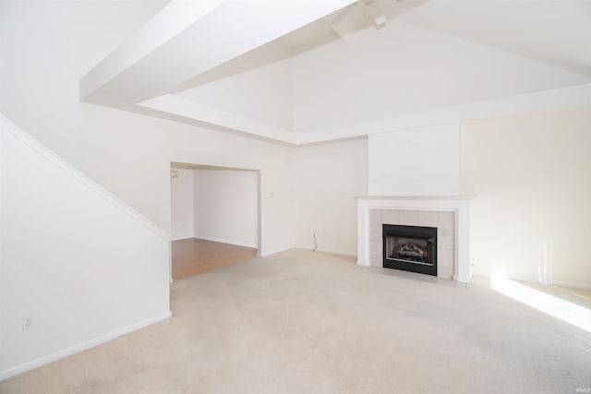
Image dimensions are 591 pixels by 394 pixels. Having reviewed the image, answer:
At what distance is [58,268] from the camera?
2557 millimetres

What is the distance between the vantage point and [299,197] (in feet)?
23.7

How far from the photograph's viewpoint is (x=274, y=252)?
666 cm

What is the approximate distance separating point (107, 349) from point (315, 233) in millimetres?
4983

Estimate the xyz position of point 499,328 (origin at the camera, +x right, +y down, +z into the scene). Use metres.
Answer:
(2.31, 1.49, 2.97)

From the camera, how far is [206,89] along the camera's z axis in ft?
15.6

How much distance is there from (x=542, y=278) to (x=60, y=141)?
24.7 ft

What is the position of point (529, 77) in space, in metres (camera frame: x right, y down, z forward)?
(3.72, -1.91, 4.16)

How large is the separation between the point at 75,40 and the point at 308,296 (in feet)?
15.5

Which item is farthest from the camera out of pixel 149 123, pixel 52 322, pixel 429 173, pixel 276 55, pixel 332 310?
pixel 276 55

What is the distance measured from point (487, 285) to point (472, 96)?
325 cm

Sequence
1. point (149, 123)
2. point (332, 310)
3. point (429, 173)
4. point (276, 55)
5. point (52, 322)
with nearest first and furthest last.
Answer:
point (52, 322), point (332, 310), point (149, 123), point (429, 173), point (276, 55)

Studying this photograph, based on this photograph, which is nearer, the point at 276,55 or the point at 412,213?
the point at 412,213

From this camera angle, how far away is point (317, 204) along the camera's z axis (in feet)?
22.7

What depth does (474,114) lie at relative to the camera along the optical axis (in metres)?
4.55

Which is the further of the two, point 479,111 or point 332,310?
point 479,111

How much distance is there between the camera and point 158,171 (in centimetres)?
435

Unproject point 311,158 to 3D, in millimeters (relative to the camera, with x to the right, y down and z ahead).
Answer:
(433, -1040, 7023)

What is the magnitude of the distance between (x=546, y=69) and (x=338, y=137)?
11.7ft

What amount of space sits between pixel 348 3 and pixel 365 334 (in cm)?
300

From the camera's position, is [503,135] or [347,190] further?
[347,190]

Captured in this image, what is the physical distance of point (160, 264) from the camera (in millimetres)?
3277

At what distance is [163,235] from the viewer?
3.35 m
